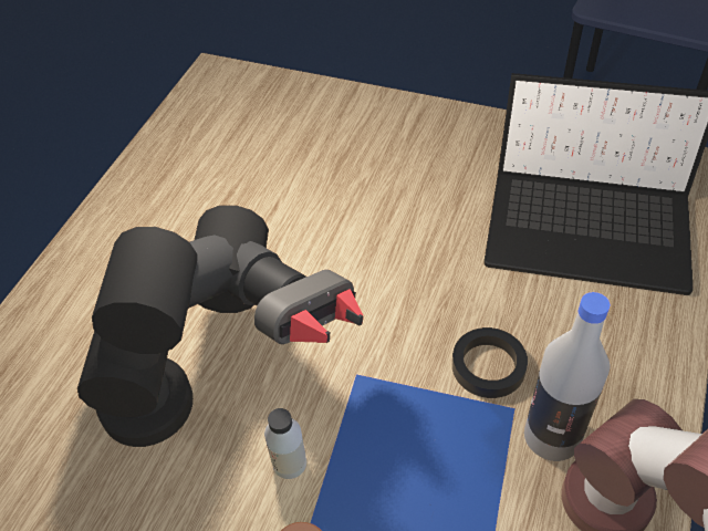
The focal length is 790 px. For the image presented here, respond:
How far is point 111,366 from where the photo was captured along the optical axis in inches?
38.94

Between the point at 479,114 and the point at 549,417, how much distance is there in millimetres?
719

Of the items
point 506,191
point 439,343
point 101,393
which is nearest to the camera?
point 101,393

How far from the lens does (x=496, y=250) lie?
4.252 ft

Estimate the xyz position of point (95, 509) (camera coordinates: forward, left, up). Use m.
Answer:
(1.047, 0.348, -0.329)

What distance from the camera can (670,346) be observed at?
3.873ft

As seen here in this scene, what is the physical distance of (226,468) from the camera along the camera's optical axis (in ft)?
3.540

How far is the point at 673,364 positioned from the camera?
1.161 m

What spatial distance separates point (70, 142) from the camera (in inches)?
109.15

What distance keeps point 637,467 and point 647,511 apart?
152 mm

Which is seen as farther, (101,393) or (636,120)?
(636,120)

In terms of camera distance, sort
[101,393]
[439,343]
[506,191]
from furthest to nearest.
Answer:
[506,191] → [439,343] → [101,393]

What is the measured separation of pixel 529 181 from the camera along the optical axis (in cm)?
139.2

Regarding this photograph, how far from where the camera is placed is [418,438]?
109.8 cm

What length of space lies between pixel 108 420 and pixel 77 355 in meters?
0.163

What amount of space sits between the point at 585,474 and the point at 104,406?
2.018 feet

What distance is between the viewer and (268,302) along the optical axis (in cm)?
96.8

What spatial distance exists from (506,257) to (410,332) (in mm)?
209

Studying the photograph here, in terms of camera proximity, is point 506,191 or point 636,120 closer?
point 636,120

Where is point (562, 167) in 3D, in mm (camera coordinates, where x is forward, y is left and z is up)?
(1372, -357, 168)

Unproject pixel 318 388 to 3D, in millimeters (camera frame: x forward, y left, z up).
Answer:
(1155, 53, -181)

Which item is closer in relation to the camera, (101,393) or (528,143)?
(101,393)

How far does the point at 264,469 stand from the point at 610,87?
0.788m
